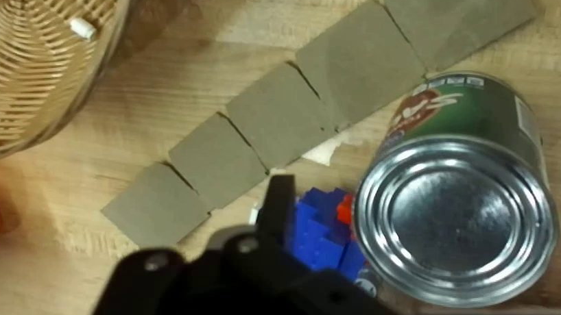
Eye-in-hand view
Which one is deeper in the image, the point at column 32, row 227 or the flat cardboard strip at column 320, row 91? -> the point at column 32, row 227
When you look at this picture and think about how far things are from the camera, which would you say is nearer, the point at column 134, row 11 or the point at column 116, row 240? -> the point at column 134, row 11
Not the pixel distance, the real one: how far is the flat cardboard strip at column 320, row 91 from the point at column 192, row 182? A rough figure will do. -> 10 cm
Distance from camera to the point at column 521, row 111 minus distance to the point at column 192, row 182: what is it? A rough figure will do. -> -12 cm
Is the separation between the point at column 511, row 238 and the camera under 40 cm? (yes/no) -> yes
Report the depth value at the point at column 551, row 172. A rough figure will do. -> 22 cm
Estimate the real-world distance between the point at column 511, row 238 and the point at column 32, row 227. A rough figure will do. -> 33 cm
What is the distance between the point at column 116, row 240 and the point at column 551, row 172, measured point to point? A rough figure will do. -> 27 cm
